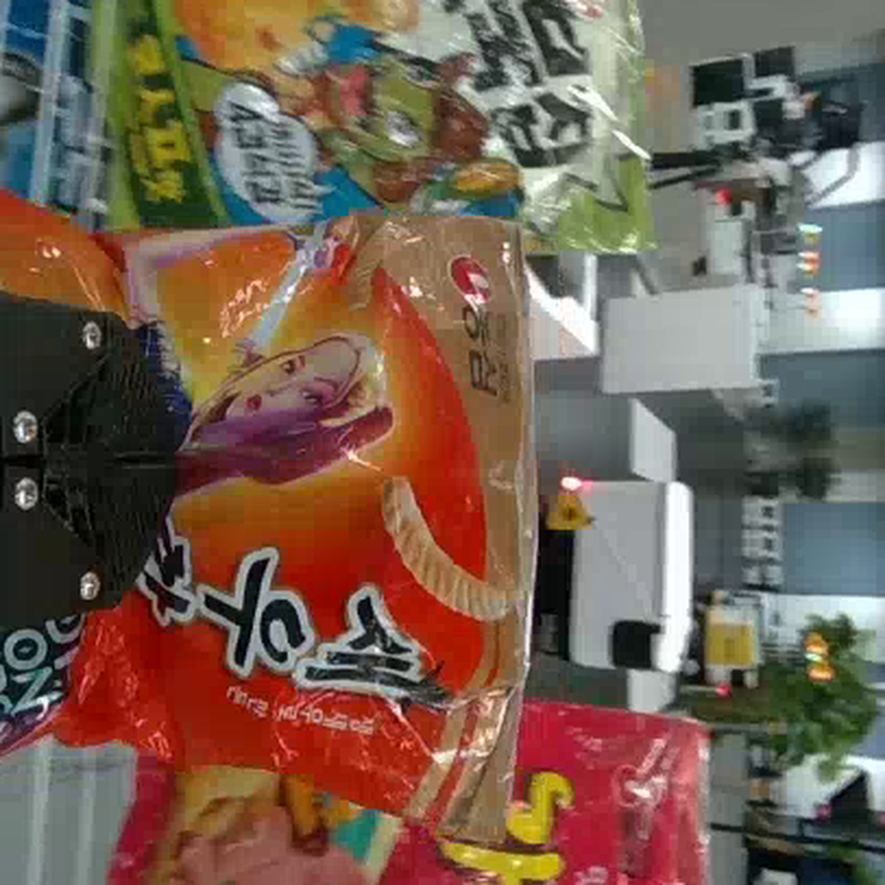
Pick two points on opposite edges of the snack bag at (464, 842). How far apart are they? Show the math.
Physical size ≈ 23.1 cm
Edges: (120, 842), (702, 842)
Size in the image = 702 − 120 = 582 px
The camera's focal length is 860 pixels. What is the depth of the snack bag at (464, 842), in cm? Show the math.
Depth = focal length × physical size / size in the image = 860 × 23.1 / 582 = 34.1 cm
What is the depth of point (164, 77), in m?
0.33
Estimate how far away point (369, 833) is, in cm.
32.0
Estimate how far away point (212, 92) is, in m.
0.33
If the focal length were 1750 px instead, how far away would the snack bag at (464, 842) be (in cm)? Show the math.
Depth = focal length × physical size / size in the image = 1750 × 23.1 / 582 = 69.5 cm
